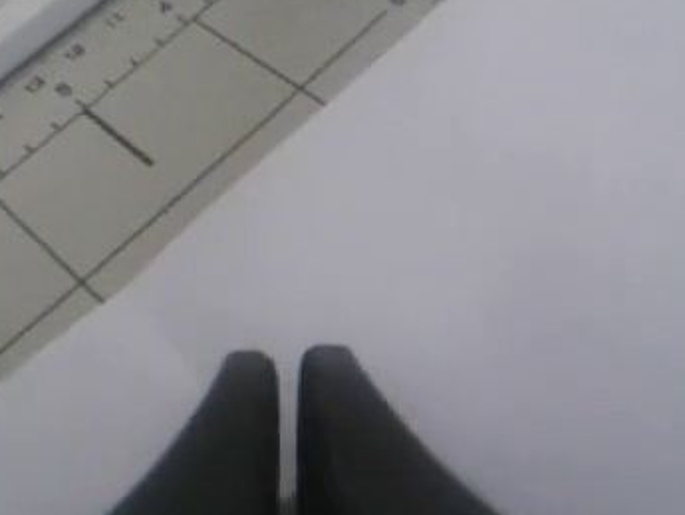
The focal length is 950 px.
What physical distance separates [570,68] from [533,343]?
4.8 centimetres

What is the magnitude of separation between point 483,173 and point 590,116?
0.019 m

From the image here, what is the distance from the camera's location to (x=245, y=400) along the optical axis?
3.95 inches

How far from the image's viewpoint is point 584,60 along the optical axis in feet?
0.514

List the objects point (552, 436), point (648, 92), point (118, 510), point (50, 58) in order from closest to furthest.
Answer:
point (118, 510) < point (552, 436) < point (648, 92) < point (50, 58)

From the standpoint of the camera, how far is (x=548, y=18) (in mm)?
163

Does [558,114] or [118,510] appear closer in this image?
[118,510]

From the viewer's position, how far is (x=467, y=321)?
13.7 centimetres

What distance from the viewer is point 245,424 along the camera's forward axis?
95 millimetres

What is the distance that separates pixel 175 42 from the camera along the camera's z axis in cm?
17.7

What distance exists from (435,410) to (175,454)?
0.168ft

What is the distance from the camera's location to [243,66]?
0.564 ft

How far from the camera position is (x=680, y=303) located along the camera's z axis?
13.5 cm

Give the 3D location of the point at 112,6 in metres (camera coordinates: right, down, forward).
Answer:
(-0.046, -0.050, 0.185)

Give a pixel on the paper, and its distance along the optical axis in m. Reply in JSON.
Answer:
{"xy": [608, 162], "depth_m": 0.147}

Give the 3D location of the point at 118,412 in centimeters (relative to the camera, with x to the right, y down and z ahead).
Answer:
(-3.3, 2.3, 14.0)

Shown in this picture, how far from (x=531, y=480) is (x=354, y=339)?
30 millimetres

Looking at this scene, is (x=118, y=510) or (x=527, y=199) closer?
(x=118, y=510)
